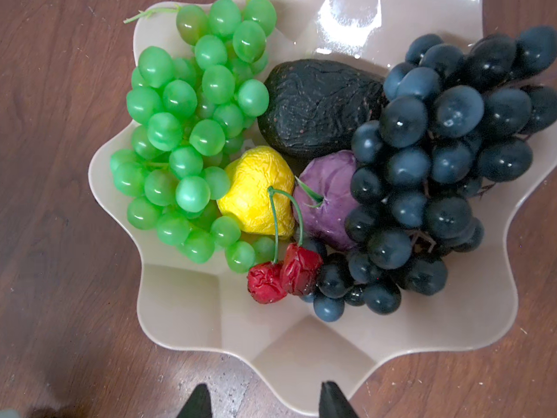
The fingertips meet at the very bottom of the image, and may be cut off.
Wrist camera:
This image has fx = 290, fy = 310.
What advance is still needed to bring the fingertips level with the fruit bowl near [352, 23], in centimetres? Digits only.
16.4
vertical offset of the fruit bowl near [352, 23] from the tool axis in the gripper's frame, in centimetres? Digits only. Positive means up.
+11.8
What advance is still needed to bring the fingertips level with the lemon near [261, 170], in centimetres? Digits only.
11.0
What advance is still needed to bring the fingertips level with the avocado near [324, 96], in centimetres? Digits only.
11.8
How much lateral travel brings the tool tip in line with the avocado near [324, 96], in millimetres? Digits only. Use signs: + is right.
+35
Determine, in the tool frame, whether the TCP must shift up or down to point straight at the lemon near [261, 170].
up
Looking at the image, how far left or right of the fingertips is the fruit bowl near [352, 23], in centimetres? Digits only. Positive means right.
+5.9
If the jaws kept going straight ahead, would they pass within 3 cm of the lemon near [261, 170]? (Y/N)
N
